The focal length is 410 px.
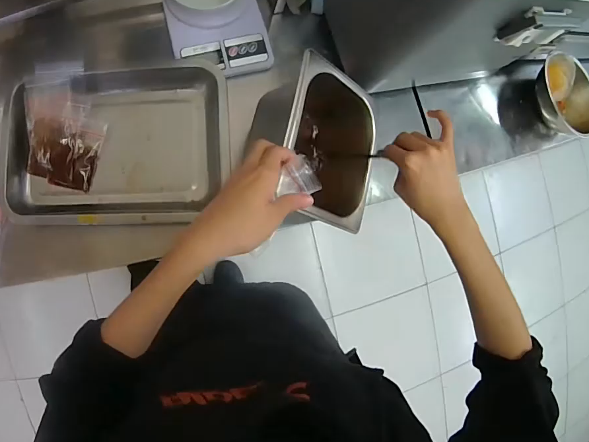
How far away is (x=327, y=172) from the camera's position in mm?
541

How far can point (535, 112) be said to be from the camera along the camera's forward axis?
70.9 cm

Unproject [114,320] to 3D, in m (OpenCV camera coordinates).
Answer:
(-0.157, 0.092, 0.330)

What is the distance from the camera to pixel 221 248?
1.061 ft

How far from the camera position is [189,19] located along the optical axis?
514 millimetres

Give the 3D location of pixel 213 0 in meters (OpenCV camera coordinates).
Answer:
(-0.108, -0.308, 0.503)

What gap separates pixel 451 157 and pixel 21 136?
540 mm

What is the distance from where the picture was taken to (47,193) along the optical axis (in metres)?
0.484

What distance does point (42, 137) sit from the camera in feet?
1.522

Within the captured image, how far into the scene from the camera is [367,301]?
145.0cm

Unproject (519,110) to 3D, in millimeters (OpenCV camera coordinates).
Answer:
(456, -204, 701)

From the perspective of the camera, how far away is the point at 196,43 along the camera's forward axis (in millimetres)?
519

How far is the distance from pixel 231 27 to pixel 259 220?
34.4 cm

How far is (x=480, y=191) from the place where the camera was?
64.16 inches
